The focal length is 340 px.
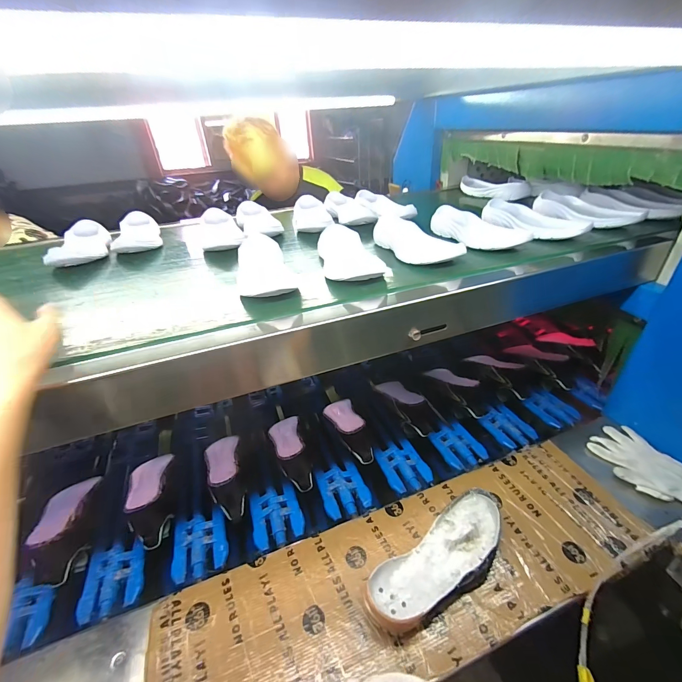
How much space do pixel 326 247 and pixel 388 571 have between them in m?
0.542

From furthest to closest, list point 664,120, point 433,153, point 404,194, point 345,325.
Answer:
point 404,194 → point 433,153 → point 345,325 → point 664,120

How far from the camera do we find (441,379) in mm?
846

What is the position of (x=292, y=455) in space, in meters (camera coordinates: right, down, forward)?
(-0.094, 0.221, 0.644)

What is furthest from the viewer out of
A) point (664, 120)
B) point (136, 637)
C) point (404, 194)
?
point (404, 194)

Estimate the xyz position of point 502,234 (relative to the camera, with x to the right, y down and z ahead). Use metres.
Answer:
(0.303, -0.198, 0.624)

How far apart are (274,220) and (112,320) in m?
0.448

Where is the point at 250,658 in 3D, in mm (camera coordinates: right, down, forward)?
(-121, 427, 445)

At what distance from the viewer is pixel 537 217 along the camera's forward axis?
0.689m

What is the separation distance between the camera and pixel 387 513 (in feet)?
1.958

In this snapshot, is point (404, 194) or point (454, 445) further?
point (404, 194)

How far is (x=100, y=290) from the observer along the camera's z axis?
0.577m

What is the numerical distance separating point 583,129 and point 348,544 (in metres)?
0.945

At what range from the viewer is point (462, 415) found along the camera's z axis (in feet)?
2.736

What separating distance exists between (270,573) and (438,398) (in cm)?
56.5

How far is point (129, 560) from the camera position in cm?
60.0

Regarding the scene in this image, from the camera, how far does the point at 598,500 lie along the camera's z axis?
0.585 m

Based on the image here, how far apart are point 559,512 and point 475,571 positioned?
0.706ft

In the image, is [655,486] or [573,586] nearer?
[573,586]

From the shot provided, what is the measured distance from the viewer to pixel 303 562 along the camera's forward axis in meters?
0.536

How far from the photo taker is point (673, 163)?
581 millimetres

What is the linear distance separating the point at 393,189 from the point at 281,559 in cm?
127.2

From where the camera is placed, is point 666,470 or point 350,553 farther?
point 666,470
